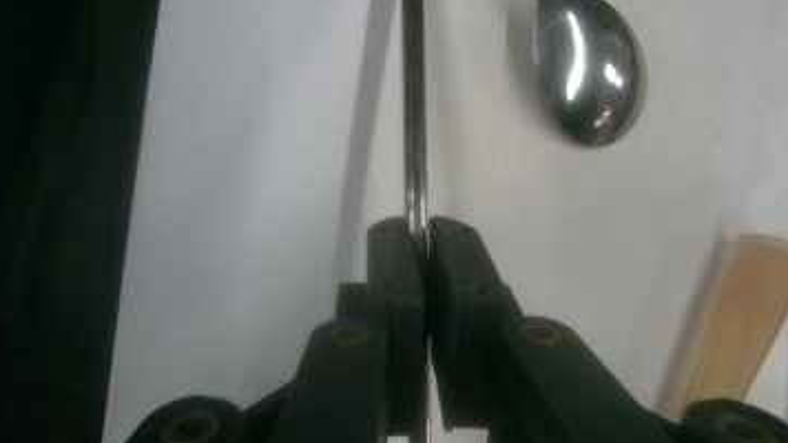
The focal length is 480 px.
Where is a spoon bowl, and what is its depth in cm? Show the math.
Pixel: (585, 63)
Edge pixels: (534, 57), (633, 31)
Size in pixels = sqrt((633 - 534)**2 + (57 - 31)**2) = 102 px
True size ~ 3.3 cm
Depth = focal length * true size / size in pixels = 480 * 3.3 / 102 = 15.5 cm
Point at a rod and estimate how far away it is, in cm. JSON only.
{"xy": [412, 91], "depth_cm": 14.6}
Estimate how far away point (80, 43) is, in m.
0.19
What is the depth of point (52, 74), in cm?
19.1
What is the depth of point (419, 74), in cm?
14.6
